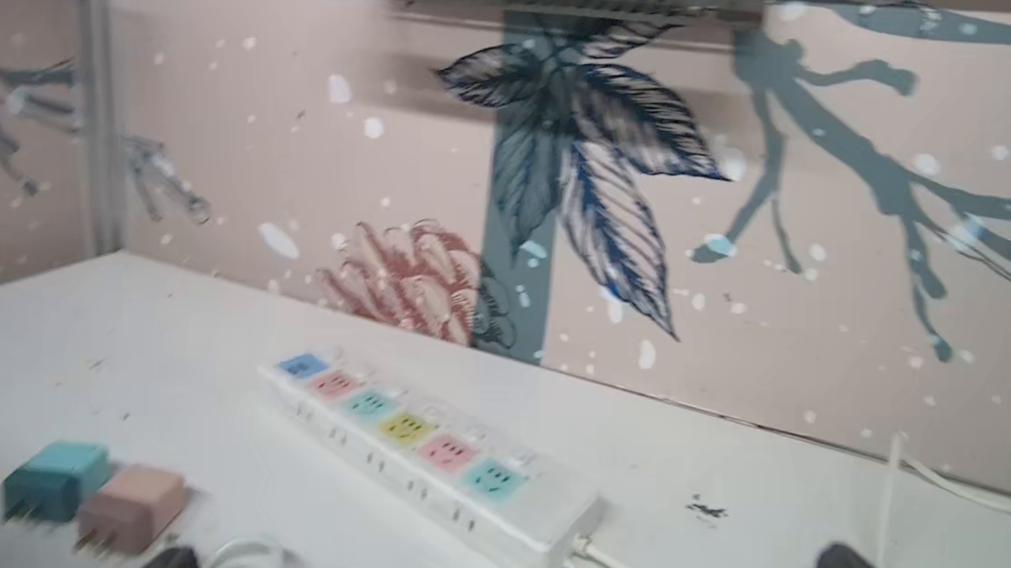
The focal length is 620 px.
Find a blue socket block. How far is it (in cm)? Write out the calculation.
Location: (68, 470)
Opposite edges: (54, 521), (59, 442)
Apparent size = √((59 - 54)² + (521 - 442)²) = 79 px
Actual size ≈ 4.8 cm
Depth = focal length · actual size / apparent size = 620 · 4.8 / 79 = 37.7 cm
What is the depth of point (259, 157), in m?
0.79
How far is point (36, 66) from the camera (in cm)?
76.2
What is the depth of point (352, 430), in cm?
46.1
